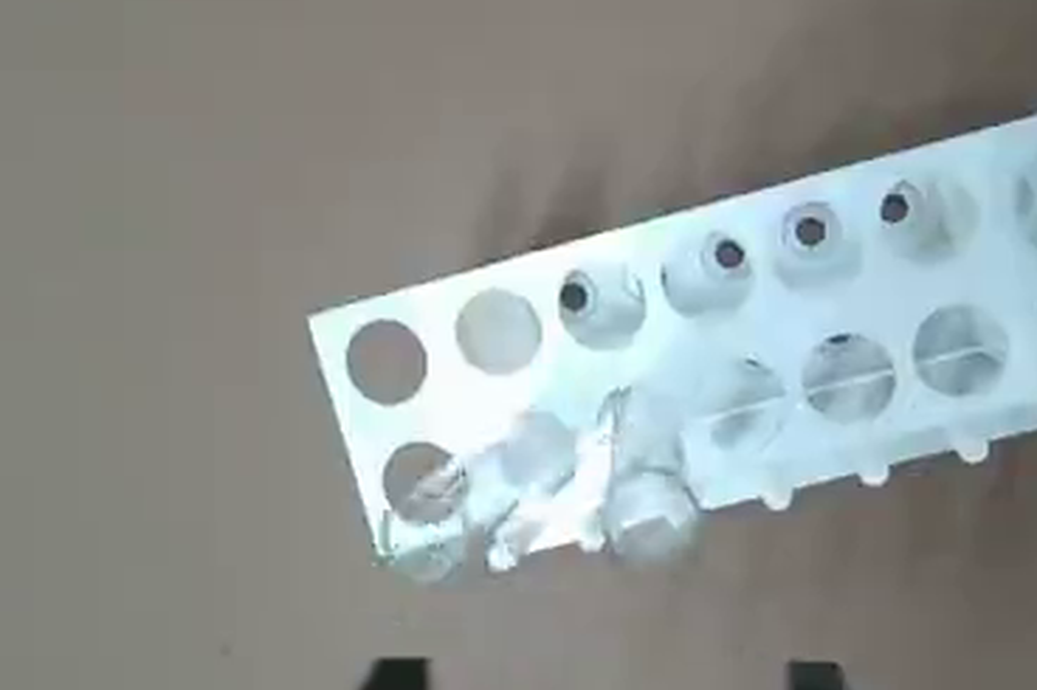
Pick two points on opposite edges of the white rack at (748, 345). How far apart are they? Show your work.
Physical span ≈ 7.8 cm
Opposite edges: (728, 197), (805, 482)
Apparent span = sqrt((805 - 728)^2 + (482 - 197)^2) = 295 px
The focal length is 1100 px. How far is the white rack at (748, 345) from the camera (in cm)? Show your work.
Distance from the camera = focal length * physical span / apparent span = 1100 * 7.8 / 295 = 29.1 cm
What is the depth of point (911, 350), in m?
0.27
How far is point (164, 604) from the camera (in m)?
0.41
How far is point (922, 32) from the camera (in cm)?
35.0
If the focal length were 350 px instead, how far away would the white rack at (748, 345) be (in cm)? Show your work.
Distance from the camera = focal length * physical span / apparent span = 350 * 7.8 / 295 = 9.3 cm
